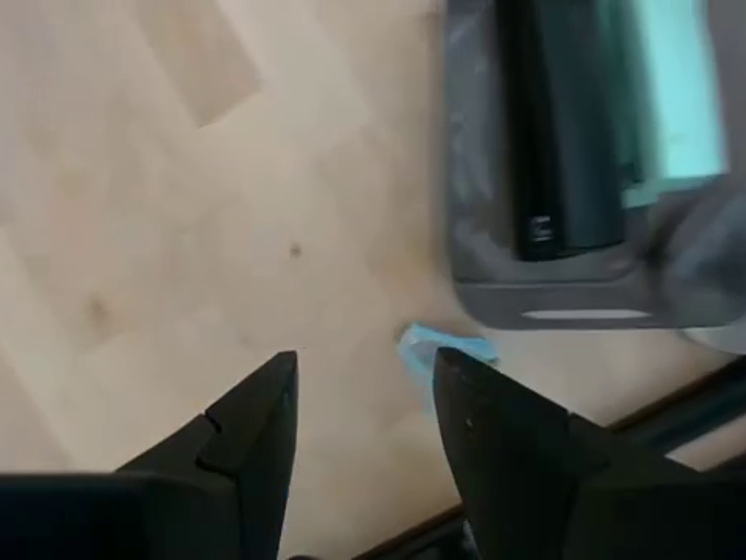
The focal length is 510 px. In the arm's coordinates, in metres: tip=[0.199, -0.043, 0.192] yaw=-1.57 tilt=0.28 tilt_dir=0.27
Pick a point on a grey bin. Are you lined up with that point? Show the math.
Grey bin: at (625, 171)
Spot straight below the gripper: (360, 285)
Error right in the picture ≈ 0.126 m
Error up in the picture ≈ 0.061 m
Picture right, in the arm's axes = (cos(yaw), sin(yaw)) = (cos(-1.57), sin(-1.57)) = (0.001, -1.000)
Picture up, in the arm's axes = (-sin(yaw), cos(yaw)) = (1.000, 0.001)
Move = error right × picture right + error up × picture up = 0.126 × (0.001, -1.000) + 0.061 × (1.000, 0.001) = (0.061, -0.126) m
New position = tip + move = (0.199, -0.043) + (0.061, -0.126) = (0.260, -0.169) m
Length of the move = √(0.061² + (-0.126)²) = 0.140 m
Lined up (within 0.02 m)? 0.140 ≥ 0.02, so no
